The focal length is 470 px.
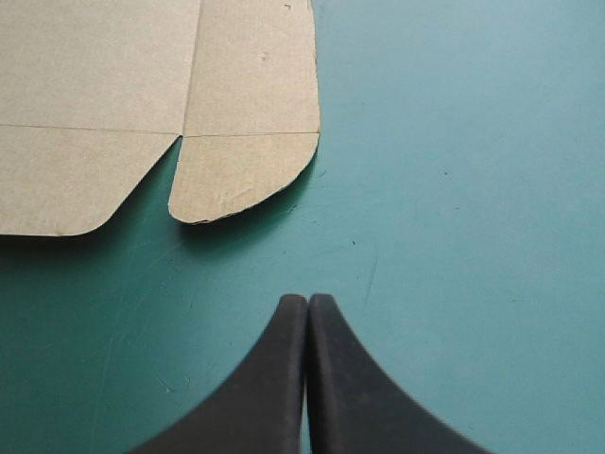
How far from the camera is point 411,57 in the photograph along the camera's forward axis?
37.3 centimetres

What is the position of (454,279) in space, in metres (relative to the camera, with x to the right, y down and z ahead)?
(0.087, 0.042, 0.266)

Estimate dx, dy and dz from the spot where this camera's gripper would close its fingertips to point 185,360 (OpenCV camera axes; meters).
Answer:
(-0.062, 0.050, 0.124)

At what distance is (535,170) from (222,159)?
205mm

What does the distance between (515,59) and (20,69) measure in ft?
1.281

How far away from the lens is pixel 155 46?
387mm

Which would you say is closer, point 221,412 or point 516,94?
point 221,412

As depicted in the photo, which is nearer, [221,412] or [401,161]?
[221,412]

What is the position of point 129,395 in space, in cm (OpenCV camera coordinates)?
(-8.7, 9.6, 23.8)

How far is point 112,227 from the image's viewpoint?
29.5 cm

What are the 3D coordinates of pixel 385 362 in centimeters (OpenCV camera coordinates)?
(4.3, 8.1, 24.2)

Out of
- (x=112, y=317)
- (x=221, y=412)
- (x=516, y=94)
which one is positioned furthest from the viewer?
(x=516, y=94)

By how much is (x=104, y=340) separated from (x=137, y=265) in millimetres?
45

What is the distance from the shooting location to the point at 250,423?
0.066 m

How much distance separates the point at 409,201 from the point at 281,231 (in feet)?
0.274

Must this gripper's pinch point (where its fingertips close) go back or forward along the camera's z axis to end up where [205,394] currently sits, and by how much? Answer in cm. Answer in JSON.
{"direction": "forward", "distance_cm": 11.4}

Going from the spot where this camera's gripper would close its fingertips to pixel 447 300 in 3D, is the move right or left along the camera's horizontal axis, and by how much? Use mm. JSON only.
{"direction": "right", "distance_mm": 79}

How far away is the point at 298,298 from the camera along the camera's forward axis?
0.114 m

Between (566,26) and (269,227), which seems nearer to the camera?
(269,227)

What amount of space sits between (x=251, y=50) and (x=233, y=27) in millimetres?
35

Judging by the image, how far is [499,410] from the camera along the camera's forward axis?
0.227 meters

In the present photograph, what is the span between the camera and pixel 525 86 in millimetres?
349

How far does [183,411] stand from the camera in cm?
23.3

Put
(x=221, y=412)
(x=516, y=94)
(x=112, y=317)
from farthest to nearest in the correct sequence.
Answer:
(x=516, y=94)
(x=112, y=317)
(x=221, y=412)

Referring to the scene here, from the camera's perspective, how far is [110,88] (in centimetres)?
36.0

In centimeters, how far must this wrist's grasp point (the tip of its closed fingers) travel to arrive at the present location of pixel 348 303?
14.2
